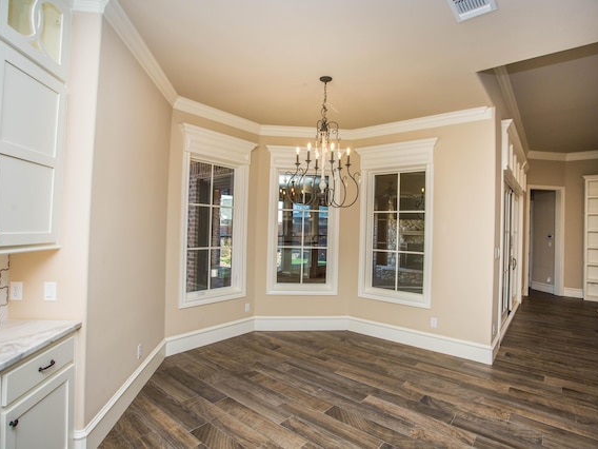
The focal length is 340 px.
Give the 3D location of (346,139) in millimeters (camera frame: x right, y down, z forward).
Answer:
(669, -1183, 4675)

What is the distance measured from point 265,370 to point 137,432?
129cm

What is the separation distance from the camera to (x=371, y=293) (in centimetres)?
451

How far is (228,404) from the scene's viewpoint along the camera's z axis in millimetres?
2700

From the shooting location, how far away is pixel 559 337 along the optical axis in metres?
4.58

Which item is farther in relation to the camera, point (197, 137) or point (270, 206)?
point (270, 206)

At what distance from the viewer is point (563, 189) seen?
23.6ft

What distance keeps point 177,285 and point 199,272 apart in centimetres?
35

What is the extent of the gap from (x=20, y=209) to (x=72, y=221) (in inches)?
13.1

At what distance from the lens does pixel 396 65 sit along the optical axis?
2.83m

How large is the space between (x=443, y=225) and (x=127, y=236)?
3354mm

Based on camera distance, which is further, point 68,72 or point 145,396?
point 145,396

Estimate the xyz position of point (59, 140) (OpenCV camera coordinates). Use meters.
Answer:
(-1.39, -0.49, 1.94)

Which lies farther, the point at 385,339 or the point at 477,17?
the point at 385,339

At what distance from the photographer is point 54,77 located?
74.7 inches

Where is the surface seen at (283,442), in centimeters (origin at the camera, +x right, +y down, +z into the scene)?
(-10, 145, 224)

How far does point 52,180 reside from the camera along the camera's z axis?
75.4 inches

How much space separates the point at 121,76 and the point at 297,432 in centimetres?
280

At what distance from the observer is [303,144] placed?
4574 mm

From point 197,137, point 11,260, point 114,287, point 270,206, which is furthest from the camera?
point 270,206

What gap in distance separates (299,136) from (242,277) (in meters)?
2.04

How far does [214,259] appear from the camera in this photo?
4106 mm

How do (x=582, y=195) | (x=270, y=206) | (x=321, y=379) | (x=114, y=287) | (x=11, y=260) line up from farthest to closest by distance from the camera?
(x=582, y=195), (x=270, y=206), (x=321, y=379), (x=114, y=287), (x=11, y=260)
